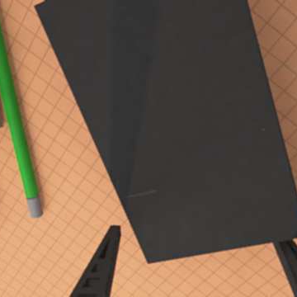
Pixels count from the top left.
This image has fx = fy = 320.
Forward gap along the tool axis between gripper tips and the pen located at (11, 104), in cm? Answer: 2.8
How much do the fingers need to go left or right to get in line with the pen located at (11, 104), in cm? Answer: left: 9.2
